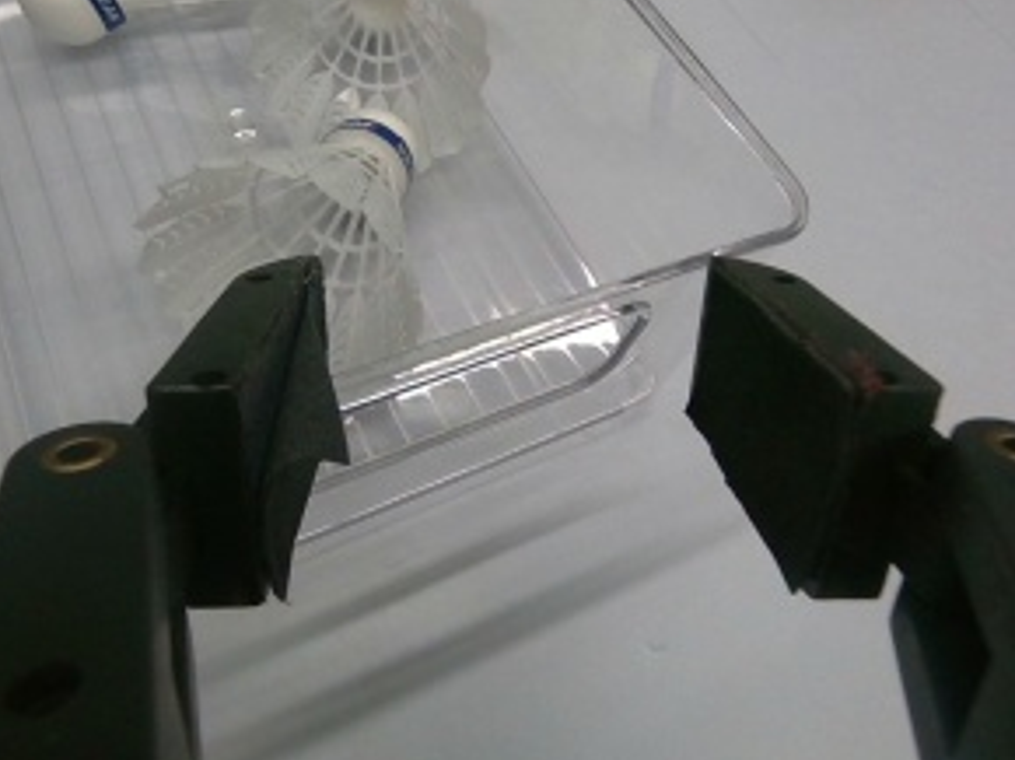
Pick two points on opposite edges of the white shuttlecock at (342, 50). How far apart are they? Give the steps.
Actual size: about 7.6 cm
Endpoints: (253, 50), (484, 50)
Apparent size = 484 - 253 = 231 px
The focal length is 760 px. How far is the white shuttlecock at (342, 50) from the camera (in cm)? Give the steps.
Depth = focal length * actual size / apparent size = 760 * 7.6 / 231 = 25.0 cm
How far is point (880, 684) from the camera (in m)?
0.18
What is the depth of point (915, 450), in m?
0.08
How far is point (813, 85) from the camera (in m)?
0.29
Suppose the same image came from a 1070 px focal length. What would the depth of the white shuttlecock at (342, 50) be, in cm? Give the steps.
Depth = focal length * actual size / apparent size = 1070 * 7.6 / 231 = 35.2 cm
